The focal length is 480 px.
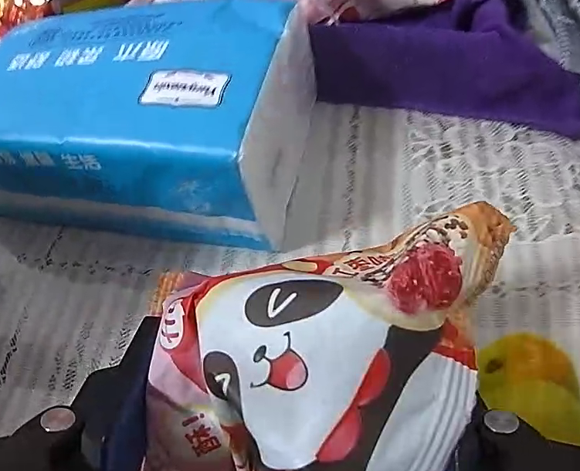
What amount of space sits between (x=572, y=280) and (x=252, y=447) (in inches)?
5.06

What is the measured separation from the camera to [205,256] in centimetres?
17.3

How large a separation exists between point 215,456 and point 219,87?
102mm

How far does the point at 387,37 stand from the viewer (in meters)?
0.18

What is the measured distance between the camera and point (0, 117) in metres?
0.15

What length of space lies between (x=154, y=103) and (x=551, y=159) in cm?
15.6

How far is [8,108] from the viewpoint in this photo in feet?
0.49

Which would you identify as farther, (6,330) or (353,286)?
(6,330)

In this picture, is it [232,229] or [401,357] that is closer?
[401,357]

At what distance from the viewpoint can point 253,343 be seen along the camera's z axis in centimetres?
7.5

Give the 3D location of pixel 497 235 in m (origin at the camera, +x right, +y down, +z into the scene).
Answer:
(0.041, 0.000, 0.088)

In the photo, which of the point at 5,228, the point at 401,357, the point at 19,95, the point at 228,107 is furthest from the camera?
the point at 5,228

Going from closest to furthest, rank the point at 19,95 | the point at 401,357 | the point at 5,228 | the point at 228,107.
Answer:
the point at 401,357 < the point at 228,107 < the point at 19,95 < the point at 5,228

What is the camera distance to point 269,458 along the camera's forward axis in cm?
6.9

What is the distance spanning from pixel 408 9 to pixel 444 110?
7.6cm

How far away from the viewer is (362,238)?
0.552 ft

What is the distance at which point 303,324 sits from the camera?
7.4 cm

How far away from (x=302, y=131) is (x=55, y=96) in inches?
3.83

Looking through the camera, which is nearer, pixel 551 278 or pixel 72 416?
pixel 72 416

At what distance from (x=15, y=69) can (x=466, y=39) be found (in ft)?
0.61

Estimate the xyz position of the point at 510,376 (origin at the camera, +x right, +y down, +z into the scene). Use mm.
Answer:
(68, 44, 132)

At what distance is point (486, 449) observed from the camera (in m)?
0.07

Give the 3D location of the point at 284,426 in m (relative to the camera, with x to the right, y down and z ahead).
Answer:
(-0.001, 0.030, 0.069)
